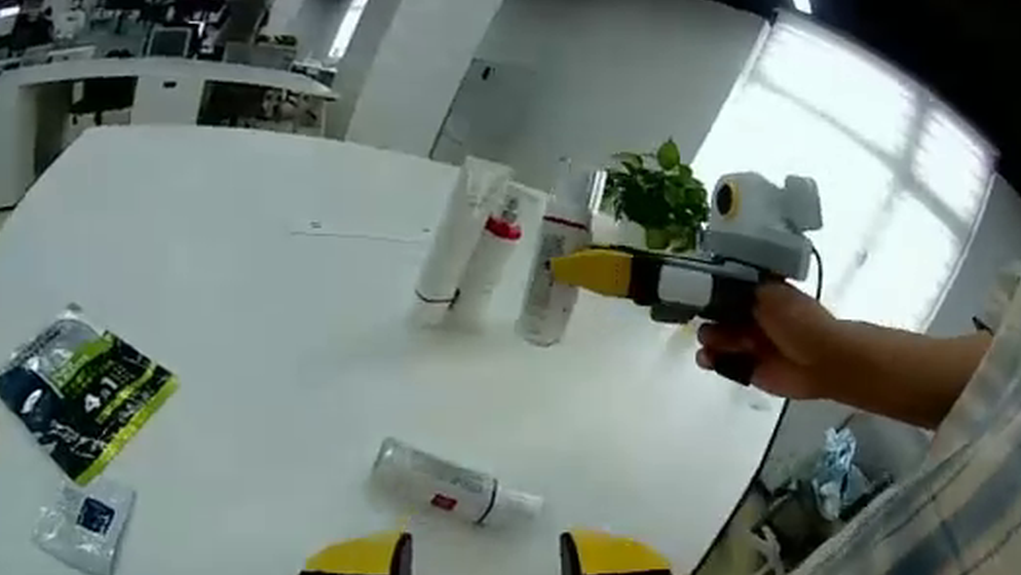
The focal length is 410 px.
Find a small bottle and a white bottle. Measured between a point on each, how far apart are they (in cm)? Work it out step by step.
Small bottle: at (503, 230), depth: about 40.3 cm
White bottle: at (575, 193), depth: about 23.7 cm
Difference in the image plane: about 4.1 cm
Depth difference = 40.3 - 23.7 = 16.6 cm
Total distance = sqrt(difference in the image plane^2 + depth difference^2) = sqrt(4.1^2 + 16.6^2) = 17.1 cm
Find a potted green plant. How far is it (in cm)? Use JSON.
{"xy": [653, 191], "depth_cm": 93.0}
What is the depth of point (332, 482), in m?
0.248
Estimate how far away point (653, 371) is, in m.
0.604
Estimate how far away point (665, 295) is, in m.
0.220
